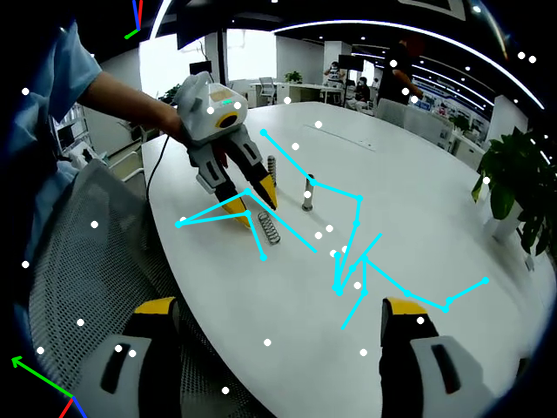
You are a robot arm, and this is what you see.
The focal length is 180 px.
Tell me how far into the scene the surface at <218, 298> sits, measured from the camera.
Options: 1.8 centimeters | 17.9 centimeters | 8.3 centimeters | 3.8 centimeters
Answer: 17.9 centimeters
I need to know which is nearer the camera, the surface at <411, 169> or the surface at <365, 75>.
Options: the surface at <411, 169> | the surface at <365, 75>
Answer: the surface at <411, 169>
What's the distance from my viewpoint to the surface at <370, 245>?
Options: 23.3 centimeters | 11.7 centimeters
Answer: 23.3 centimeters
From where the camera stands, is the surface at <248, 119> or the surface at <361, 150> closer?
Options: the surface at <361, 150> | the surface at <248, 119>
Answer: the surface at <361, 150>
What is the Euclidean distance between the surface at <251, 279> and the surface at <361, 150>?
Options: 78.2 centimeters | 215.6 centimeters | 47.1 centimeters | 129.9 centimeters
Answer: 47.1 centimeters
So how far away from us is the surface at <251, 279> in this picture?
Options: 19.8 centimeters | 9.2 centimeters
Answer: 19.8 centimeters
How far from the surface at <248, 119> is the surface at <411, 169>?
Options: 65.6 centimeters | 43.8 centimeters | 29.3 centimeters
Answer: 65.6 centimeters
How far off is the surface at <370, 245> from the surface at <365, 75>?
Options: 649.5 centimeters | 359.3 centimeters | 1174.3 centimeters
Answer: 649.5 centimeters
